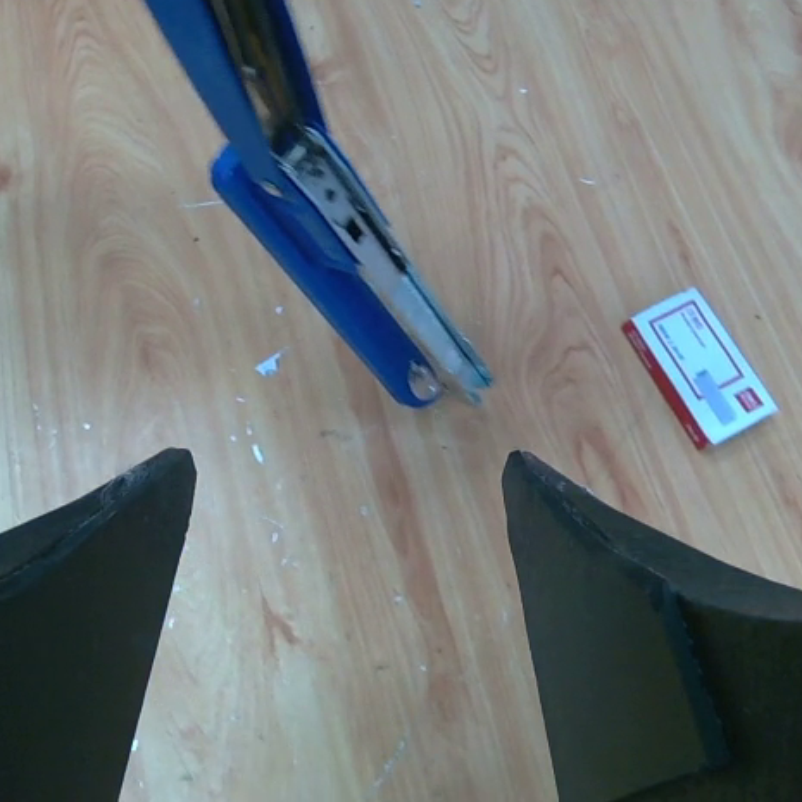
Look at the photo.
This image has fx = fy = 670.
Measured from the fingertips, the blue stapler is 0.08 metres away.
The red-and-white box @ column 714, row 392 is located 0.23 metres from the end effector's fingertips.
